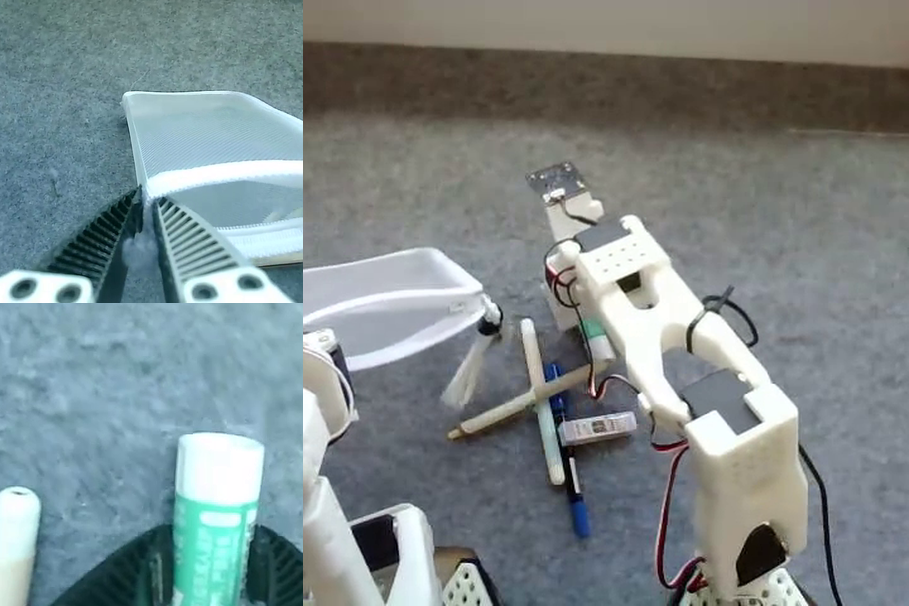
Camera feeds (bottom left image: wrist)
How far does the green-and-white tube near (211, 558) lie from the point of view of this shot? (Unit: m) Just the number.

0.107

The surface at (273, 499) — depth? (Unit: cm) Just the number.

12.0

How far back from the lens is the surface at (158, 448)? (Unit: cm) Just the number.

12.1

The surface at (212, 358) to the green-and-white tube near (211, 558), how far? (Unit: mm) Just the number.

47

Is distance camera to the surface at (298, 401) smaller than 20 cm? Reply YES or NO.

YES

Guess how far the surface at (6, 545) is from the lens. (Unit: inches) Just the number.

4.9

